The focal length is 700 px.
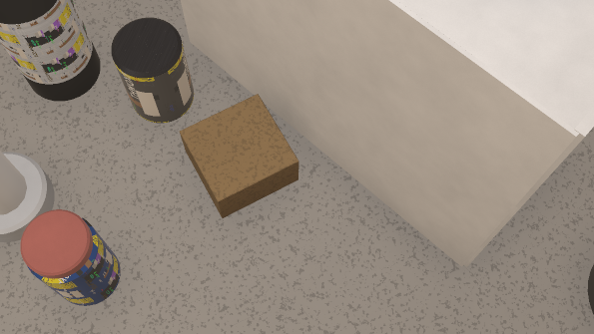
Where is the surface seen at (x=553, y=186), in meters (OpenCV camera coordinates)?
(0.287, 0.023, 0.789)

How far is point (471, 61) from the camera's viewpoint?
48.1 cm

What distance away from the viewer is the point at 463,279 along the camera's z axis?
29.34 inches

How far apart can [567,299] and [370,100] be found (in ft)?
1.038

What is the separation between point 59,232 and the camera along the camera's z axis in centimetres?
63.1

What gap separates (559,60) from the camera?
481 mm

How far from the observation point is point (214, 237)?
76.0 cm

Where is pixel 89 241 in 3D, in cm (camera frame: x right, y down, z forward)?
(-18.9, 6.8, 63.0)

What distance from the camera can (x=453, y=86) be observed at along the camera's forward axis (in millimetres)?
518

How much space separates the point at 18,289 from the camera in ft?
2.406

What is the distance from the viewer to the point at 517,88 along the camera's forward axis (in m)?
0.472

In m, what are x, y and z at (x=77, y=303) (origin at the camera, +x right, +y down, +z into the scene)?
(-0.226, 0.141, 0.712)

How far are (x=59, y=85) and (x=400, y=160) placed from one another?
1.306ft

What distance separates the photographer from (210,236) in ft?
2.493
